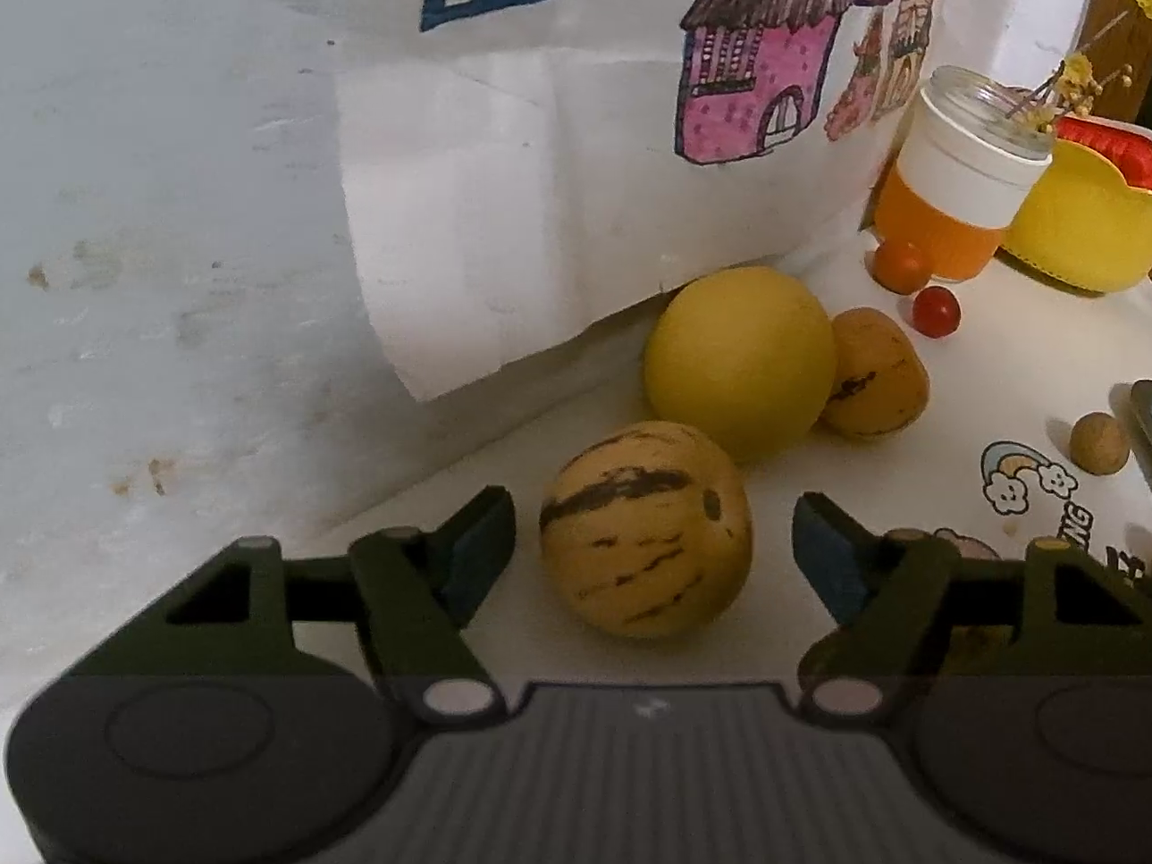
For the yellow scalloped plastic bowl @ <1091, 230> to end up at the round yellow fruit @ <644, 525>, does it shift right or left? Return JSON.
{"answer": "left"}
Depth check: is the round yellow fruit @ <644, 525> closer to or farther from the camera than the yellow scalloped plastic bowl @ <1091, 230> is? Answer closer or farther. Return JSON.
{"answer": "closer"}
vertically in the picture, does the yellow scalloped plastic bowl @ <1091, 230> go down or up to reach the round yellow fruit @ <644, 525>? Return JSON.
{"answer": "down"}
